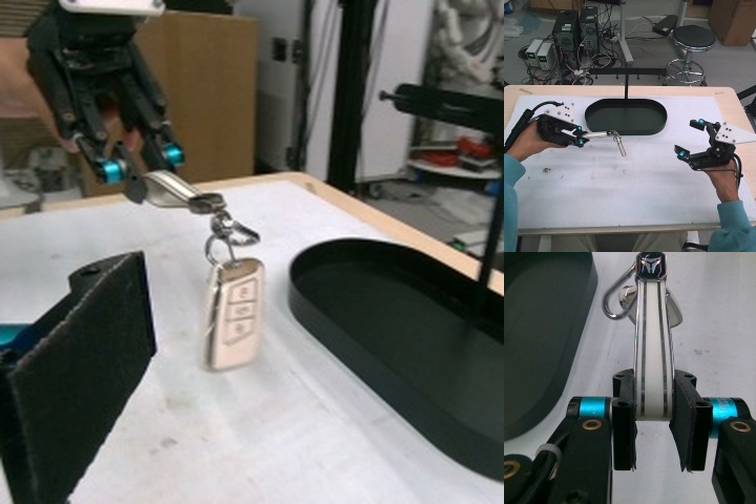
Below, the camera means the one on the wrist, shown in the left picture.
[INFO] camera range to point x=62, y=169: 2.394 m
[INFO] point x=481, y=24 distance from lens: 2.728 m
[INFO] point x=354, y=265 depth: 0.488 m
